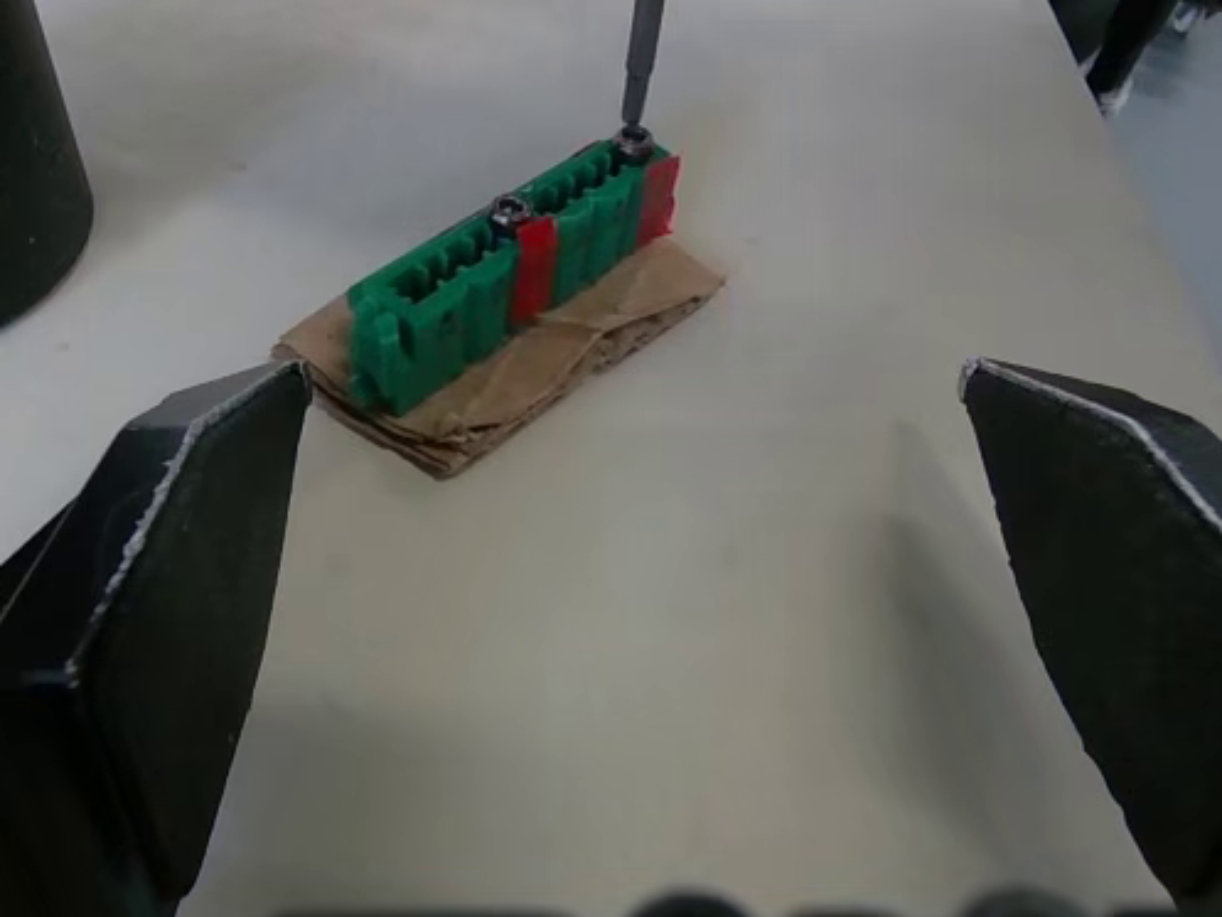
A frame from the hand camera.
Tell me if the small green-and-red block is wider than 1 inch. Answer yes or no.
No
